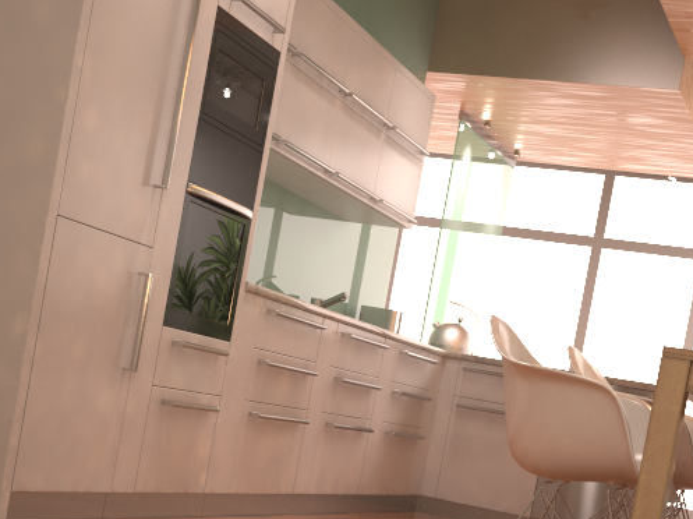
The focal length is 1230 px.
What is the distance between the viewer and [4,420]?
3.54 meters

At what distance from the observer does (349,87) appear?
602 cm

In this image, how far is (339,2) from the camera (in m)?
6.69

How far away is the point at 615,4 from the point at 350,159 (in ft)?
7.49

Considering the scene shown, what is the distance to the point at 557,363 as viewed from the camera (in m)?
11.7

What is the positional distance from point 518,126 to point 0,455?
19.2ft

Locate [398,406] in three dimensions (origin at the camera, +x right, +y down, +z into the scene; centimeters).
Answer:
(26, 74, 620)

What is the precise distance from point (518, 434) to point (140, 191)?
144cm

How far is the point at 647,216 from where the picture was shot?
11610 millimetres

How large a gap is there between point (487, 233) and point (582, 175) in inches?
112

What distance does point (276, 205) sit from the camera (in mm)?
6305

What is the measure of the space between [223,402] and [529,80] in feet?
12.3

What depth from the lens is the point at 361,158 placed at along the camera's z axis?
6238 mm

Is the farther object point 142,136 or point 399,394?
point 399,394

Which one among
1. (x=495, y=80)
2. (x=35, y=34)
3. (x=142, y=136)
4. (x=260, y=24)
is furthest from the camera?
(x=495, y=80)

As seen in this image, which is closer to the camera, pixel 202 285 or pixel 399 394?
pixel 202 285

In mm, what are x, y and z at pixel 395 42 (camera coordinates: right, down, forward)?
(288, -1229, 7393)

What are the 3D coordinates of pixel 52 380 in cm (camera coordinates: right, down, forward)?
(-87, 36, 367)

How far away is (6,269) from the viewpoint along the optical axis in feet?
11.9

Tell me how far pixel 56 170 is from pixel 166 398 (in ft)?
3.20

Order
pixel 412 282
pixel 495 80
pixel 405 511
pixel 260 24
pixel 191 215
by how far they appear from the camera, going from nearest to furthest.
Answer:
pixel 191 215 → pixel 260 24 → pixel 405 511 → pixel 495 80 → pixel 412 282

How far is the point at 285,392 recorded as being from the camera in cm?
505

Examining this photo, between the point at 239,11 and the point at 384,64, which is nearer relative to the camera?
the point at 239,11
